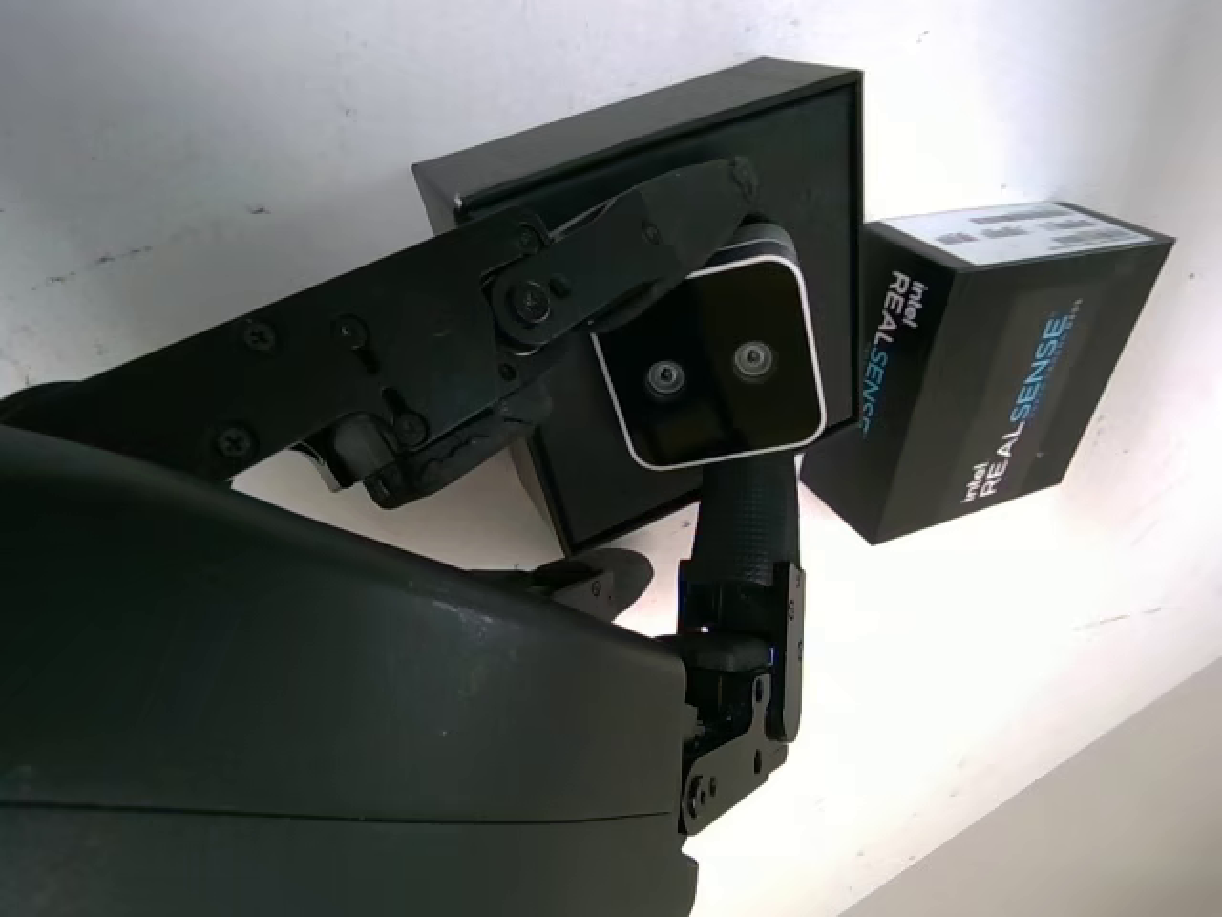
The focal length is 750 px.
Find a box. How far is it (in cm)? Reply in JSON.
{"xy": [999, 310], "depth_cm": 19.9}
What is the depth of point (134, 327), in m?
0.14
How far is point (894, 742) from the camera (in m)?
0.42
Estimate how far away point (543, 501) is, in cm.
17.0
